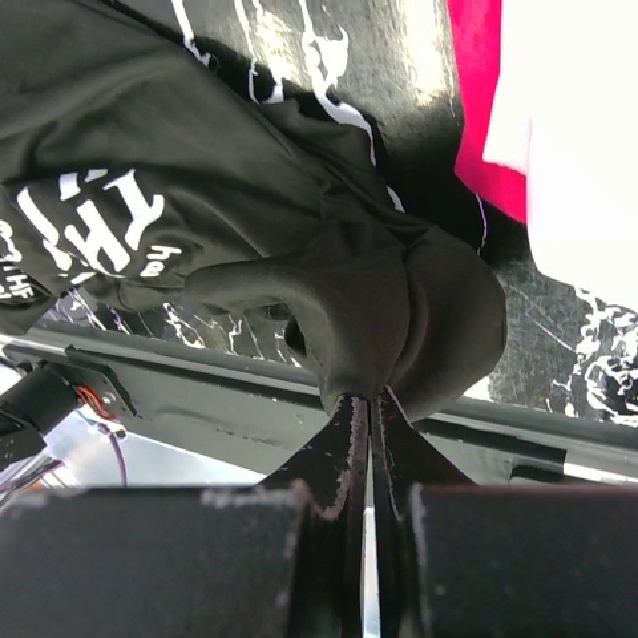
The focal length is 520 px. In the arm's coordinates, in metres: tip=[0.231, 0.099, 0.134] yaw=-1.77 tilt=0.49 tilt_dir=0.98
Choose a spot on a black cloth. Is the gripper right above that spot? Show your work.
Black cloth: at (112, 172)
Going straight down, the gripper lands at: (428, 307)
Gap right in the picture ≈ -0.214 m
Gap up in the picture ≈ -0.008 m, ignoring height (the point only appears above the landing spot because of the viewpoint)
Picture right, in the arm's axes = (cos(yaw), sin(yaw)) = (cos(-1.77), sin(-1.77)) = (-0.198, -0.980)
Picture up, in the arm's axes = (-sin(yaw), cos(yaw)) = (0.980, -0.198)
Move = gap right × picture right + gap up × picture up = -0.214 × (-0.198, -0.980) + (-0.008) × (0.980, -0.198) = (0.035, 0.211) m
New position = tip + move = (0.231, 0.099) + (0.035, 0.211) = (0.266, 0.310) m
Distance to move = √(0.035² + 0.211²) = 0.214 m
Lined up (within 0.02 m)? 0.214 ≥ 0.02, so no
